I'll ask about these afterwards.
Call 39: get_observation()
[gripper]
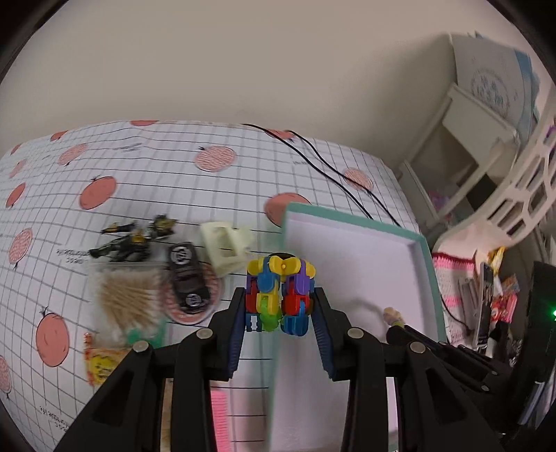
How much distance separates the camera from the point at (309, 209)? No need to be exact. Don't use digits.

twenty-six centimetres

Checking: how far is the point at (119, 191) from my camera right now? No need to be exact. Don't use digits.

twenty-three centimetres

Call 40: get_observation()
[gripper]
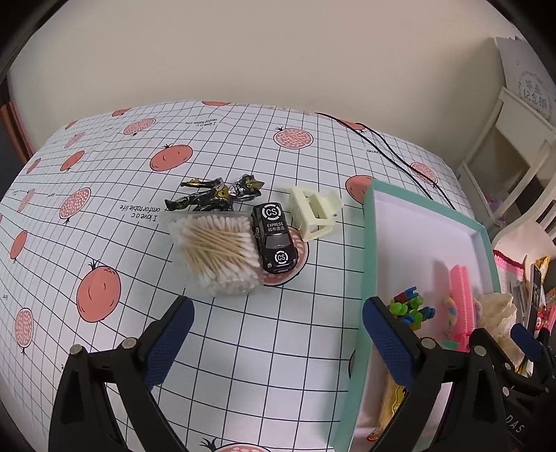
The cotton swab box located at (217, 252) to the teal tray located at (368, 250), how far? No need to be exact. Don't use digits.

fourteen centimetres

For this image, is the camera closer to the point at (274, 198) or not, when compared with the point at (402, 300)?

no

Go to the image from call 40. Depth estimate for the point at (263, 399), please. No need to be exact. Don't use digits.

thirteen centimetres

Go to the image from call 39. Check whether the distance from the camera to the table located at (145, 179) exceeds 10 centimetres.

yes

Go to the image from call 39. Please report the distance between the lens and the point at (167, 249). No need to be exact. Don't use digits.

nineteen centimetres

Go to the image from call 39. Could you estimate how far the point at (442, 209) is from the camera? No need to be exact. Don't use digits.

thirty-five centimetres

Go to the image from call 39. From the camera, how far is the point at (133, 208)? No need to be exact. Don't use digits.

twenty-three centimetres

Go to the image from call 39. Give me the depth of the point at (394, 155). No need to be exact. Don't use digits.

forty-nine centimetres

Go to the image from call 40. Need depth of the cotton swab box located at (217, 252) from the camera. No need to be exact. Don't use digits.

seventeen centimetres

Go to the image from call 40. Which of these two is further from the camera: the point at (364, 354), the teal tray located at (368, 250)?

the teal tray located at (368, 250)

